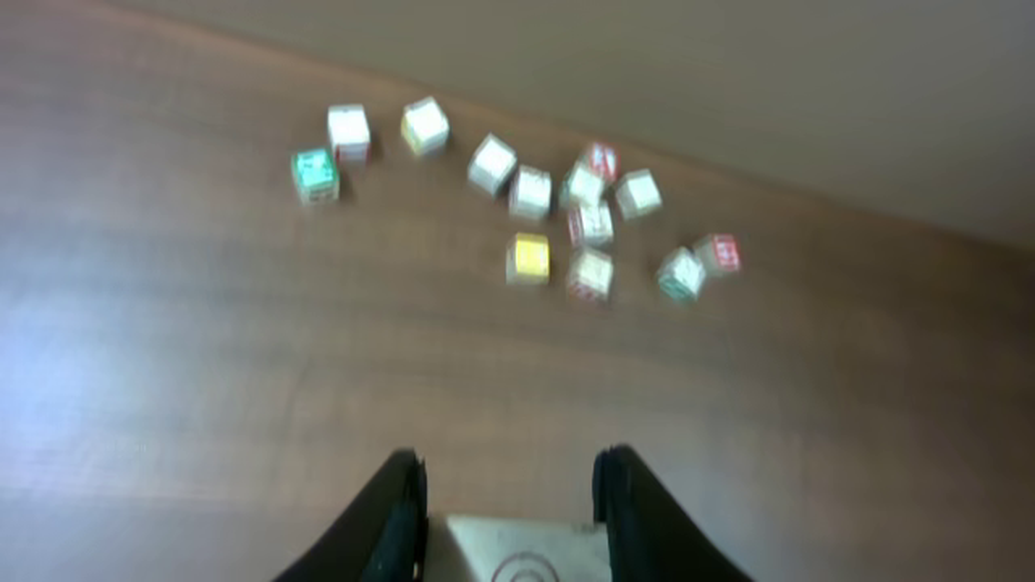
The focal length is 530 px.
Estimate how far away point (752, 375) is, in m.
0.53
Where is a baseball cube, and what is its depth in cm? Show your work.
Pixel: (494, 160)
Endpoints: (478, 185), (505, 145)
Apparent size = sqrt((505 - 478)^2 + (185 - 145)^2) = 48 px
True size: about 4.3 cm
Depth = focal length * true size / apparent size = 530 * 4.3 / 48 = 47.5 cm
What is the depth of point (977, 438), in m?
0.60
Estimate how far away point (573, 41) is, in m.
0.44
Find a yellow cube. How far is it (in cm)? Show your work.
Pixel: (529, 244)
Endpoints: (528, 235), (528, 283)
Apparent size = 283 - 235 = 48 px
True size: about 4.2 cm
Depth = focal length * true size / apparent size = 530 * 4.2 / 48 = 46.4 cm
